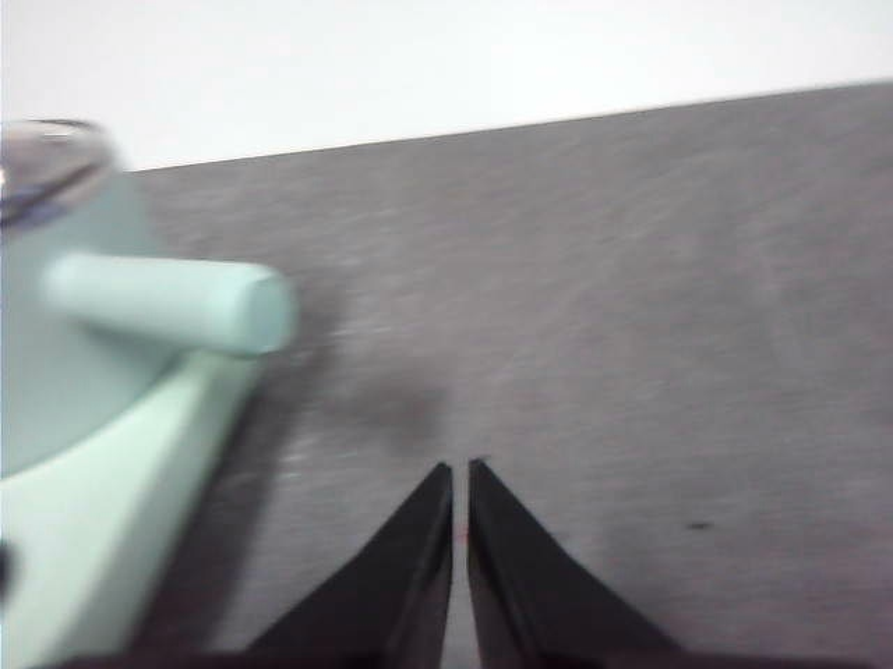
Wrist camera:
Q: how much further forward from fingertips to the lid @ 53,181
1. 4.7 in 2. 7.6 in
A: 1. 4.7 in
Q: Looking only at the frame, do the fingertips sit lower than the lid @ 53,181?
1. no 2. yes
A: 2. yes
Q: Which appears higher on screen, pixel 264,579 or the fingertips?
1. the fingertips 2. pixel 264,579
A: 1. the fingertips
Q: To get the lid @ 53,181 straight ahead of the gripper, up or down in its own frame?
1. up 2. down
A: 1. up
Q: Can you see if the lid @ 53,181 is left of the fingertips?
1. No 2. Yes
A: 2. Yes
